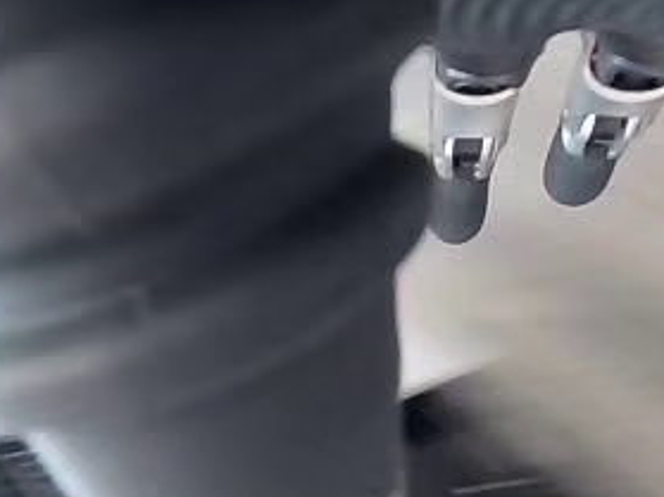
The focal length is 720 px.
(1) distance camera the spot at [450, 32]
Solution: 4.1in
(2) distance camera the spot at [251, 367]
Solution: 2.5in
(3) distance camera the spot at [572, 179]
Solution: 8.2in
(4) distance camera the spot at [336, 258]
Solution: 2.6in
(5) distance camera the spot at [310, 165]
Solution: 2.5in
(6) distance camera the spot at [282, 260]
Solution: 2.5in
